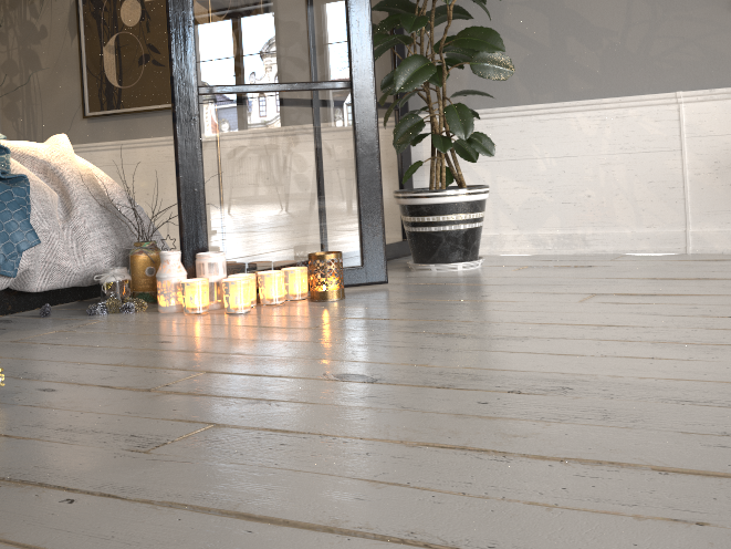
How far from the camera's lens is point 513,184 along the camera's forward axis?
393cm

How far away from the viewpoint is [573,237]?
3.81 m

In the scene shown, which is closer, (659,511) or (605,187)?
(659,511)

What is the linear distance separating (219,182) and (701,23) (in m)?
1.83

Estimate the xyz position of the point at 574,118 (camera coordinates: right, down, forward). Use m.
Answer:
(0.82, -0.61, 3.75)

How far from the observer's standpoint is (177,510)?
124 cm

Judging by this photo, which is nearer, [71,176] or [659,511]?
[659,511]

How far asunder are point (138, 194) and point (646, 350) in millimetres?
3608

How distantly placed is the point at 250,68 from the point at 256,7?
7.6 inches

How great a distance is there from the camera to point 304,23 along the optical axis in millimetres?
3063

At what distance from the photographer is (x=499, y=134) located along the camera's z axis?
3938mm

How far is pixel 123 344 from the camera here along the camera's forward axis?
245 centimetres

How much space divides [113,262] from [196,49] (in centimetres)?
75

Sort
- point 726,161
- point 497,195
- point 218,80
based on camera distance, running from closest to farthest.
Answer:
point 218,80 → point 726,161 → point 497,195

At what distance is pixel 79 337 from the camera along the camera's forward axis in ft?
8.61

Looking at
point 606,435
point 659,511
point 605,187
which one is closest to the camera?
point 659,511

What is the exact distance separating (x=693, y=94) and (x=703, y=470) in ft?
8.37

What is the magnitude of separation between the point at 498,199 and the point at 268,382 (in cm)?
225

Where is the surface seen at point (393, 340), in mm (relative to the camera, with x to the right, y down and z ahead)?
(64, 147, 2248)

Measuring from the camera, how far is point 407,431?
1.49m

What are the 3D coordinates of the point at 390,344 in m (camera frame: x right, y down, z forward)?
(0.06, 0.15, 2.20)

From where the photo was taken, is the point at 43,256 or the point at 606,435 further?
the point at 43,256

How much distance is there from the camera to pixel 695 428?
1.39 m
